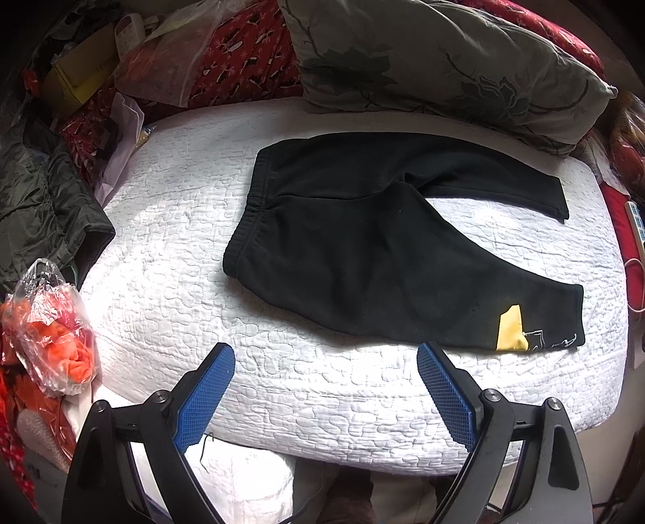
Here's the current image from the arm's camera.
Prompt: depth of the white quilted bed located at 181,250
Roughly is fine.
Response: About 15 inches.

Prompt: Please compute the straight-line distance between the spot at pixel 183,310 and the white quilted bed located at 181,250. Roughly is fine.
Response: About 4 inches, straight-line.

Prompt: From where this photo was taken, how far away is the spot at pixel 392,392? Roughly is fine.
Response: The camera is 12 inches from the spot at pixel 392,392.

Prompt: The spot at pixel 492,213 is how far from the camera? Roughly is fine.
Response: Its depth is about 14 inches.

